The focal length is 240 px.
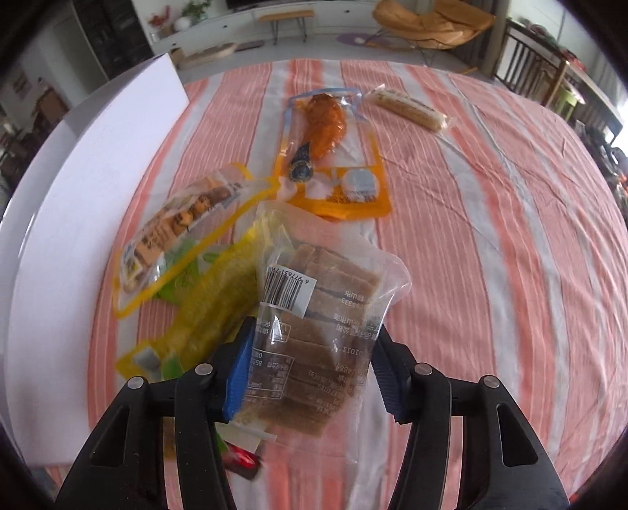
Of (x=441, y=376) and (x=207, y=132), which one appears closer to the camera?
(x=441, y=376)

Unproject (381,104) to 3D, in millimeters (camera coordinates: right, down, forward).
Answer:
(83, -183, 235)

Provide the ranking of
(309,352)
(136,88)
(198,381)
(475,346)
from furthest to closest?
(136,88) → (475,346) → (309,352) → (198,381)

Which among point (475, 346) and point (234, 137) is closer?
point (475, 346)

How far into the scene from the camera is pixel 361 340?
0.11 meters

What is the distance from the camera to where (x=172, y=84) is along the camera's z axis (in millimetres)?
236

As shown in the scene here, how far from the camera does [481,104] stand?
0.25 m

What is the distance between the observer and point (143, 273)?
0.468ft

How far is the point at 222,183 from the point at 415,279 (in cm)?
15.8

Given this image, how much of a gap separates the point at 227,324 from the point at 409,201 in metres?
0.17

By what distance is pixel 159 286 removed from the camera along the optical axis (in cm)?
14.8

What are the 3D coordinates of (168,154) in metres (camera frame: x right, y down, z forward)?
(-0.174, -0.129, 0.240)

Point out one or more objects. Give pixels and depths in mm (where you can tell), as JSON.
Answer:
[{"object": "red pack", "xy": [241, 457], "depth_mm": 112}, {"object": "long bar pack", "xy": [408, 108], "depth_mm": 221}, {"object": "orange chicken-leg pack", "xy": [325, 126], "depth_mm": 209}, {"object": "yellow corn pack", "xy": [220, 298], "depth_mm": 139}, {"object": "yellow-edged pack", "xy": [177, 224], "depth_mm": 154}, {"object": "white box", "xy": [79, 196]}]

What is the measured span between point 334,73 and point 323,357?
0.36 meters

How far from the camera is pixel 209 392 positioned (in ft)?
0.22

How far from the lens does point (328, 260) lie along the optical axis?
4.61 inches

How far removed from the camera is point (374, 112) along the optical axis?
234mm

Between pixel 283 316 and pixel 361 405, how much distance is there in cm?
8.3
